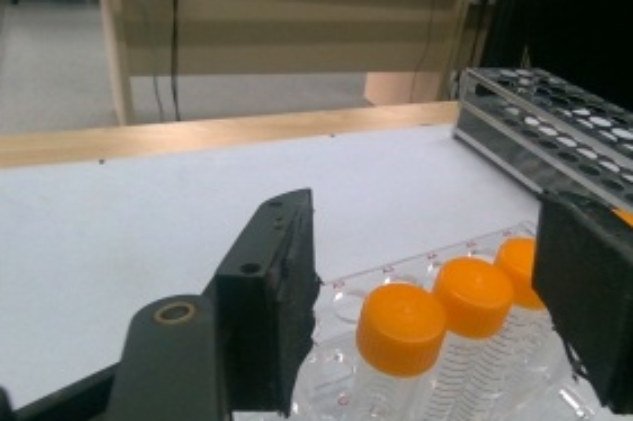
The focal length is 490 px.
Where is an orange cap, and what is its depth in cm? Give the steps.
Pixel: (402, 329)
Edge pixels: (386, 373), (414, 287)
Size in the image = √((414 - 386)² + (373 - 287)²) = 90 px
True size ≈ 2.2 cm
Depth = focal length · true size / size in the image = 490 · 2.2 / 90 = 12.0 cm
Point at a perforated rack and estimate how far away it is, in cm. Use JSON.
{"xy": [571, 142], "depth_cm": 39.6}
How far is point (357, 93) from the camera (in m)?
2.626
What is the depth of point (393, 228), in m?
0.360
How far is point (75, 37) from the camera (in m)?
2.707
